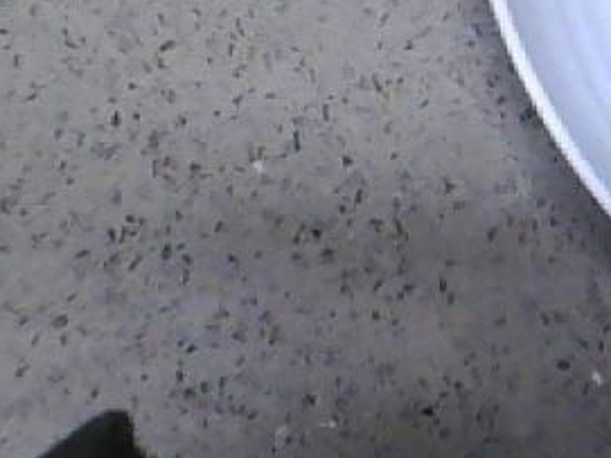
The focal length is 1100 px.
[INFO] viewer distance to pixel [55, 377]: 22.7 cm
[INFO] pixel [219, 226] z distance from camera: 23.1 cm
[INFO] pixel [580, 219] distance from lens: 22.2 cm
